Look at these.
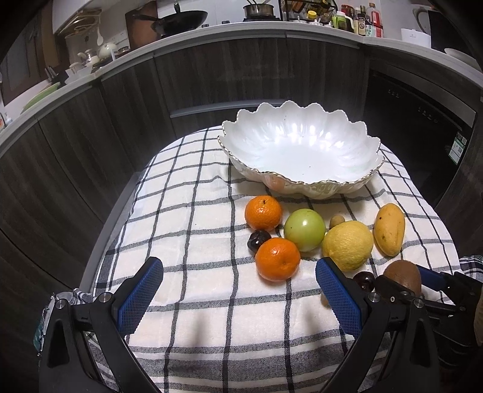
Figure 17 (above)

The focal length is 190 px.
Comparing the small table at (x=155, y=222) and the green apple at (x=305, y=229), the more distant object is the small table.
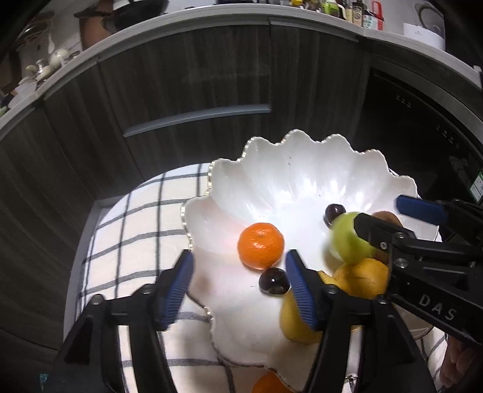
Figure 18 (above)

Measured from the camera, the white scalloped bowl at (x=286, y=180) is 246mm away.
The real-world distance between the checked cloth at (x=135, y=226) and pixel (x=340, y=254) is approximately 260mm.
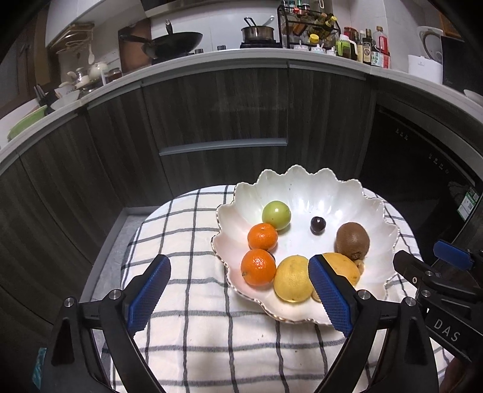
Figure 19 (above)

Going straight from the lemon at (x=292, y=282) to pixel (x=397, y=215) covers 333mm.
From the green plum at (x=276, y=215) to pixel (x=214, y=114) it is 581mm.
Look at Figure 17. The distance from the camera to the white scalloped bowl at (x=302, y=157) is 329mm.
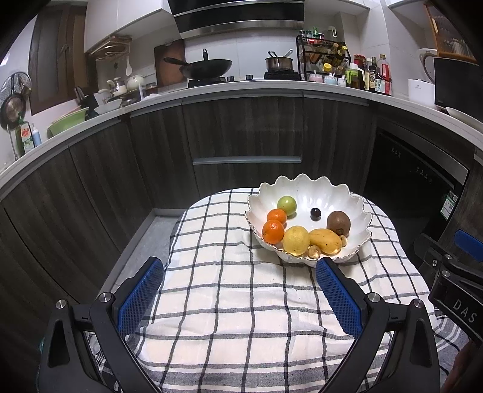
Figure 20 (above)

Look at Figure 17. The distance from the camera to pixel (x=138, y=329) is 157mm.
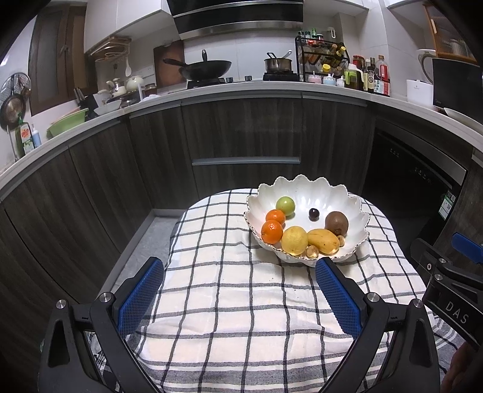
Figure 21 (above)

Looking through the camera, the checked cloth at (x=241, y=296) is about 307mm away.
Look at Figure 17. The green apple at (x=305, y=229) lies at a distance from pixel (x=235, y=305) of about 110mm.
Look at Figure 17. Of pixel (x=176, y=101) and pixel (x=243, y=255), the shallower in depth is pixel (x=243, y=255).
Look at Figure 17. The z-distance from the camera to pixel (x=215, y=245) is 231mm.
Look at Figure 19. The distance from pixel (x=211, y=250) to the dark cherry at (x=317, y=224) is 186mm.
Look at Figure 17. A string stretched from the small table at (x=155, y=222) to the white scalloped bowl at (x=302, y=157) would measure 280mm.
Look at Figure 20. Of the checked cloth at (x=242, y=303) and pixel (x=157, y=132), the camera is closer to the checked cloth at (x=242, y=303).
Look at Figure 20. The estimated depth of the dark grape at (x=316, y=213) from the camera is 427mm.
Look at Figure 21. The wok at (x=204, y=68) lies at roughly 827mm from the camera.
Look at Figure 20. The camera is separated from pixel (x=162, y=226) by 1205mm.
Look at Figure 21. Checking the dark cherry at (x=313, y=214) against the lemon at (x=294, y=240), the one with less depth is the lemon.
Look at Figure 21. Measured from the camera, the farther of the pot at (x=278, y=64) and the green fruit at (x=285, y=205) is the pot.
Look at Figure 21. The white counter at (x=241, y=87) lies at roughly 727mm from the camera.
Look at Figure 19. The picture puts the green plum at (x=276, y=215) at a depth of 290mm.
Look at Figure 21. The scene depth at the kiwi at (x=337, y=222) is 362mm.
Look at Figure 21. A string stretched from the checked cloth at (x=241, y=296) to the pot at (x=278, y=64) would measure 1123mm.
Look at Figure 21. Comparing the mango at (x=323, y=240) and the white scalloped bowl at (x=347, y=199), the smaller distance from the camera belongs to the mango.
